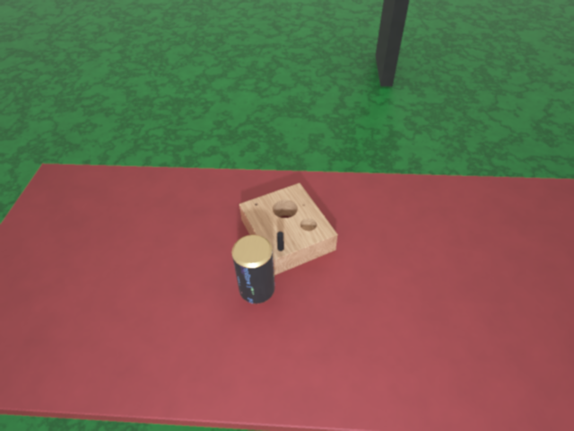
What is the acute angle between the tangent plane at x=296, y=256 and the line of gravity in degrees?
1
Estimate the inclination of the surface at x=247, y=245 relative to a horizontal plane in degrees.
0
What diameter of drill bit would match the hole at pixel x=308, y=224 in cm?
3.3
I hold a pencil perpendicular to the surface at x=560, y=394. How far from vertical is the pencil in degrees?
0
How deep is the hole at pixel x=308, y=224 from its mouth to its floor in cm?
2.1
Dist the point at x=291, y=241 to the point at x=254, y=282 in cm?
12.5
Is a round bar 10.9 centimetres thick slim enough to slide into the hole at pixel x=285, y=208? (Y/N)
N
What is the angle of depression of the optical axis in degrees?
48
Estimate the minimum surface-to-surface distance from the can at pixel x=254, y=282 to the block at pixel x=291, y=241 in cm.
0.7
